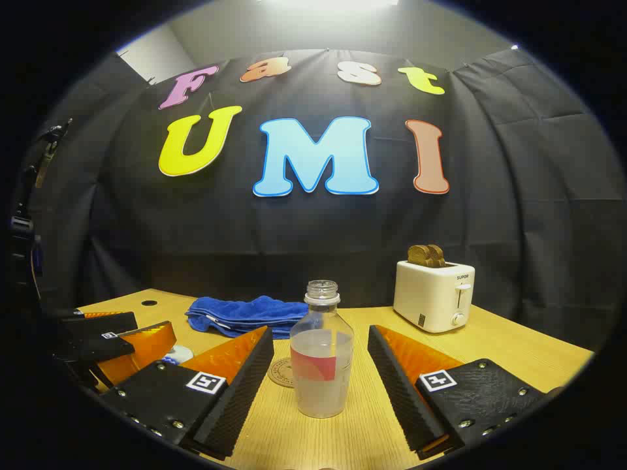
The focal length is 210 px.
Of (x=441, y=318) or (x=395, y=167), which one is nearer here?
(x=441, y=318)

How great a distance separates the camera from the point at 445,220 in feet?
1.855

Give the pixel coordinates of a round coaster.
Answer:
[282, 372]

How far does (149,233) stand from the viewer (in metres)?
0.575

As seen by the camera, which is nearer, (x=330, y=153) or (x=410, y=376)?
(x=410, y=376)

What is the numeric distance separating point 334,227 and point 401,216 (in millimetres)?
203

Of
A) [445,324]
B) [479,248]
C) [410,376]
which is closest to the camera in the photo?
[410,376]

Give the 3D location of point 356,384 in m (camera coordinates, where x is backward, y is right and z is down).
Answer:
(-0.227, 0.061, 0.247)

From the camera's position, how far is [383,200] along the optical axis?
0.572 metres

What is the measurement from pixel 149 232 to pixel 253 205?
0.415 meters

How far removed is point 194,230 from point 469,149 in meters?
1.044

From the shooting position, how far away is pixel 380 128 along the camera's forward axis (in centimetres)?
57.5

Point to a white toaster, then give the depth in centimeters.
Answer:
(434,293), 35.5 centimeters

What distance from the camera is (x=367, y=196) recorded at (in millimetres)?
573

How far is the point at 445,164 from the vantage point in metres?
0.568

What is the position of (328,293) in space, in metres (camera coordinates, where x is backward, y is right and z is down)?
(-0.173, 0.012, 0.057)

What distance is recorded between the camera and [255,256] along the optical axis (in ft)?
1.945

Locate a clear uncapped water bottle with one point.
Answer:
(321,356)

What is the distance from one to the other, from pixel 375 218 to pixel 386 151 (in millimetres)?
247

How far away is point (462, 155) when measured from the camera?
56.6cm
